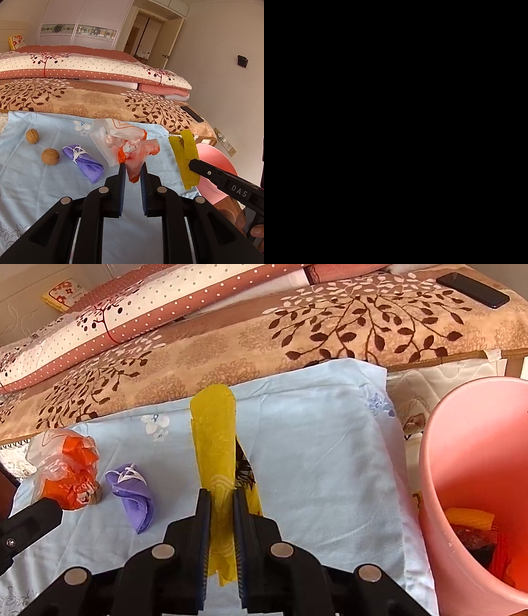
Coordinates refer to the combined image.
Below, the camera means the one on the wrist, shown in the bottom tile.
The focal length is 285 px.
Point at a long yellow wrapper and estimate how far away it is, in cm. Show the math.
Pixel: (214, 431)
Opposite edges: (212, 385), (215, 572)
Size in pixels = √((215 − 212)² + (572 − 385)²) = 187 px
Real size ≈ 8.9 cm
Depth = focal length × real size / size in pixels = 285 × 8.9 / 187 = 13.6 cm
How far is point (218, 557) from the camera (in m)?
0.12
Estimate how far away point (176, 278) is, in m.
0.58
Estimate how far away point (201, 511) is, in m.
0.10
